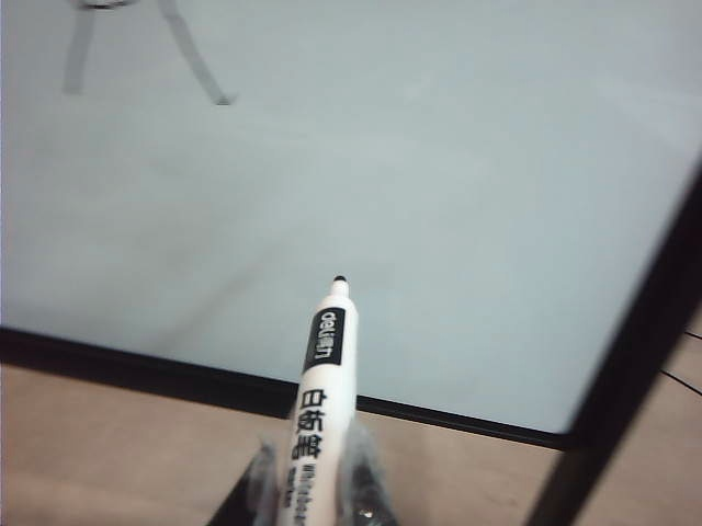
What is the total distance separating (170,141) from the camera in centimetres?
32.8

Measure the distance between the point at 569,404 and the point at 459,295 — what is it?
125mm

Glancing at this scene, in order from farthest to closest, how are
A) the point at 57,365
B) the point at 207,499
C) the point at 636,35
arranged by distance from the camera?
the point at 207,499 > the point at 57,365 > the point at 636,35

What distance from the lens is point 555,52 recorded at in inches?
10.43

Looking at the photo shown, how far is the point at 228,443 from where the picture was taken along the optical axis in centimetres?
119.0

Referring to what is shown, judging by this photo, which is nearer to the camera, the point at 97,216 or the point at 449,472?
the point at 97,216

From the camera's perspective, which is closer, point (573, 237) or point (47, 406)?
point (573, 237)

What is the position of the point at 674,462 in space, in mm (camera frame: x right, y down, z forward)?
(761, 485, 1199)

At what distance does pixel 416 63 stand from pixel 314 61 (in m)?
0.059

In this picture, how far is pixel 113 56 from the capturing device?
12.09 inches

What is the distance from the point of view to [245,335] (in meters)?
0.397

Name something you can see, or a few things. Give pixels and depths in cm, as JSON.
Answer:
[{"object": "black frame bar", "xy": [631, 350], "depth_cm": 33.7}, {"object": "pen", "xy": [319, 384], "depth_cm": 10.9}]

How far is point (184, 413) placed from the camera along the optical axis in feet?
4.110

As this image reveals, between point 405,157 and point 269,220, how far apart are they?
4.09 inches

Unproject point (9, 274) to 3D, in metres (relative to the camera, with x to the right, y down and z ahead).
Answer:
(-0.284, 0.011, 0.408)

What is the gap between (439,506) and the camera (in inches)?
43.14

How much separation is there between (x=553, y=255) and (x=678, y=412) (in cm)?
133.1

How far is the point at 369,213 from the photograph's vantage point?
0.328 m
